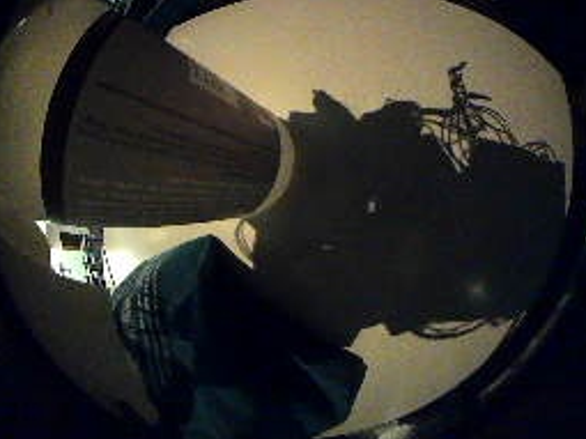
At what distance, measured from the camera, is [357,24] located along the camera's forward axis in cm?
7.2

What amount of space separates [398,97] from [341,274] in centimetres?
11.5

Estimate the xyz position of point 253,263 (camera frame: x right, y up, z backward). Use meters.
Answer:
(-0.029, -0.034, -0.136)

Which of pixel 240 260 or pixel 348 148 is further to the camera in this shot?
pixel 240 260

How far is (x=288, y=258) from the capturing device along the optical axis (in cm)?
12.2

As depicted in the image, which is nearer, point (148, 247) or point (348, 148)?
point (348, 148)

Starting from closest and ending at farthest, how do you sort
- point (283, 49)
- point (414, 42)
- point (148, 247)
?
point (414, 42)
point (283, 49)
point (148, 247)

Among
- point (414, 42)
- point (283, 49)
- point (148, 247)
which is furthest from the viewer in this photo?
point (148, 247)

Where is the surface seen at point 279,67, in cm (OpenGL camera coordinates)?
(-1.2, 12.5, -10.7)

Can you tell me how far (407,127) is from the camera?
0.259 feet

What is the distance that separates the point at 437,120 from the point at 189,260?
190 mm

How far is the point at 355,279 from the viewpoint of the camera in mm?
105

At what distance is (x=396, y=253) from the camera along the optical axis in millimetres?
93

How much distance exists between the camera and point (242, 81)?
12.5cm

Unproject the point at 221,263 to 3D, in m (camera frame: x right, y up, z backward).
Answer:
(-0.051, -0.034, -0.127)

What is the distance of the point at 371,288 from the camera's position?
101mm

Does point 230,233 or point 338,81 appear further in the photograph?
point 230,233

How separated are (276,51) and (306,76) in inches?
2.00

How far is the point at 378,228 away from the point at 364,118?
6.7cm

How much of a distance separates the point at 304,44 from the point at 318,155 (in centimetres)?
10.2

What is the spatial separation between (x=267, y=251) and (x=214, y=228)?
0.058 m

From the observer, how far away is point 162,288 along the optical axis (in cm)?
11.6

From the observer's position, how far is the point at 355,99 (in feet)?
0.290
